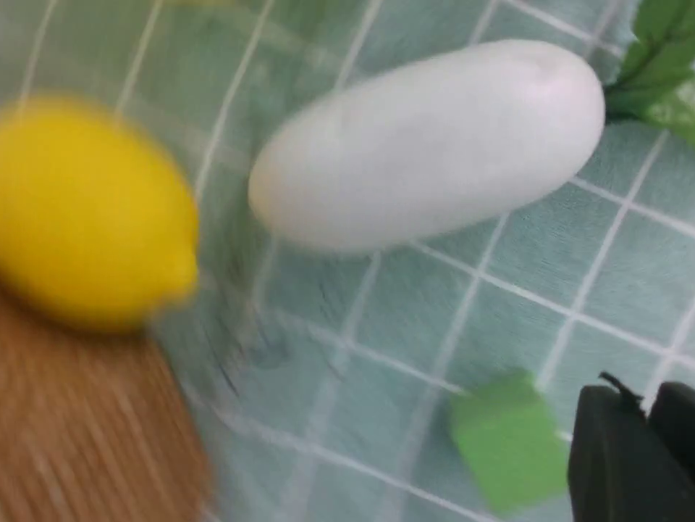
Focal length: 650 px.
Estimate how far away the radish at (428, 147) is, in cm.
22.7
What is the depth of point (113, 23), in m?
0.273
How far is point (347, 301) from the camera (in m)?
0.276
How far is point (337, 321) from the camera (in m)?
0.278
